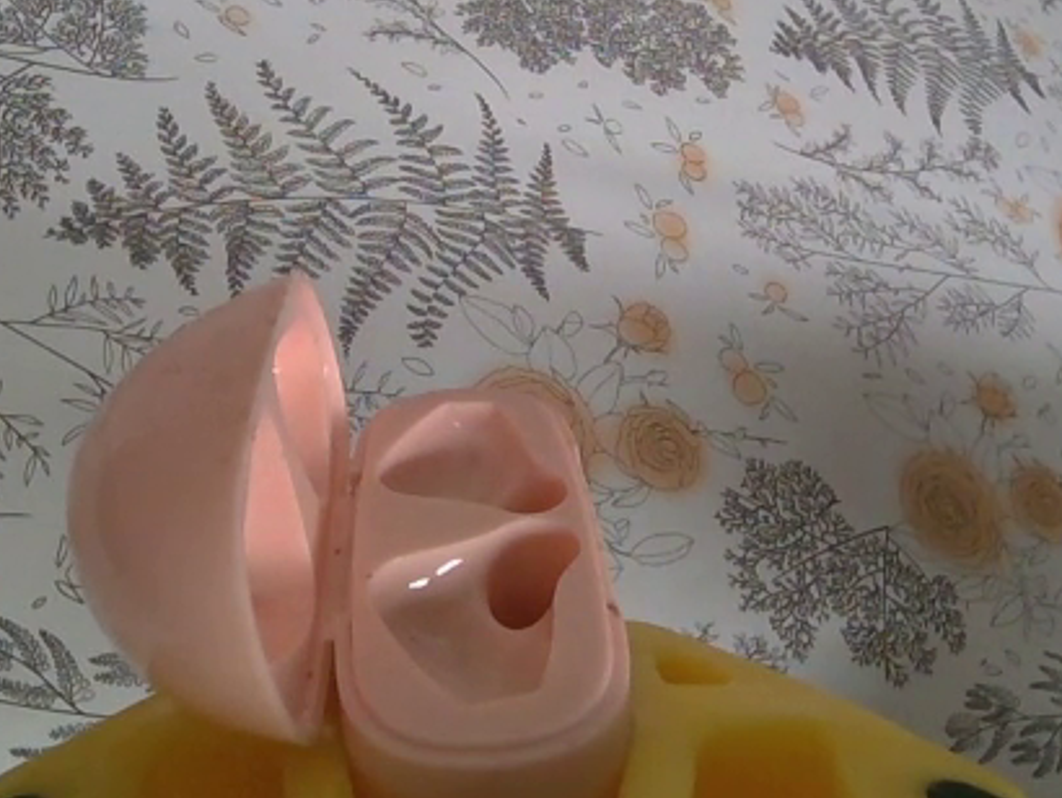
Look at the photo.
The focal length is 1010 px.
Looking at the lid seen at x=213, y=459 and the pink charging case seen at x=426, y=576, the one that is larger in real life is the pink charging case.
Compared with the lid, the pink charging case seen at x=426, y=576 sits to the right in the photo.
